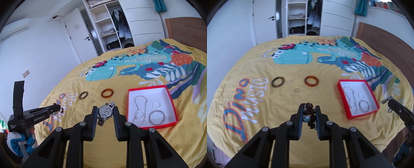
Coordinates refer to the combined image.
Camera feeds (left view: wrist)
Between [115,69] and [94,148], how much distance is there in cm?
61.6

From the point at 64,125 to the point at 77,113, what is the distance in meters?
0.111

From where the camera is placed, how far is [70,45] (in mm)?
2155

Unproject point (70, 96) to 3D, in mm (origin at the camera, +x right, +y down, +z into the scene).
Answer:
(-286, 68, 606)

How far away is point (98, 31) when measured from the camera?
1.396m

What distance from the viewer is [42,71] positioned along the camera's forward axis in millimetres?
1343

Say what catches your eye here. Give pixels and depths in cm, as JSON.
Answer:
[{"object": "yellow bedspread", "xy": [77, 82], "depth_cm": 75.5}, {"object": "open box", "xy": [152, 89], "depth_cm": 35.6}, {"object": "steel watch", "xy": [105, 113], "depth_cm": 11.2}]

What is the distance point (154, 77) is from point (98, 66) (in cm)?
64.8

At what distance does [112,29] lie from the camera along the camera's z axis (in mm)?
1430

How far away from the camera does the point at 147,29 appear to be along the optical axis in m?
1.076

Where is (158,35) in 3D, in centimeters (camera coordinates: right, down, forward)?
(108.8, -106.3, 107.9)

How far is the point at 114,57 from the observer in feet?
3.121

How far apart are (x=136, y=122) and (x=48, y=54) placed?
2166mm

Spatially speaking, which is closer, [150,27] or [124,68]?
[124,68]

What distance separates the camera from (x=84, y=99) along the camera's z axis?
525mm

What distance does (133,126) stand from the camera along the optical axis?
0.229ft

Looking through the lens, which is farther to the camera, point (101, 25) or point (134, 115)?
point (101, 25)

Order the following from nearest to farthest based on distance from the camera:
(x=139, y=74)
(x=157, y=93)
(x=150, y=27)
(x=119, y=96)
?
(x=157, y=93), (x=119, y=96), (x=139, y=74), (x=150, y=27)
